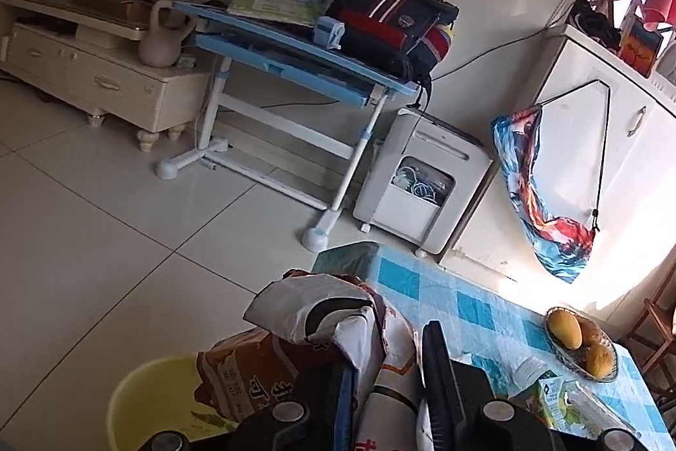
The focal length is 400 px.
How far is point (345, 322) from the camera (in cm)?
10.1
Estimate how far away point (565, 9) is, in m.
1.267
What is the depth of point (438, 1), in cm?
104.3
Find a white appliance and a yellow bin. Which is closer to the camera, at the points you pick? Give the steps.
White appliance: at (428, 167), depth ≈ 135.9 cm
Yellow bin: at (151, 402), depth ≈ 43.1 cm
Depths: 43.1 < 135.9
Closer: yellow bin
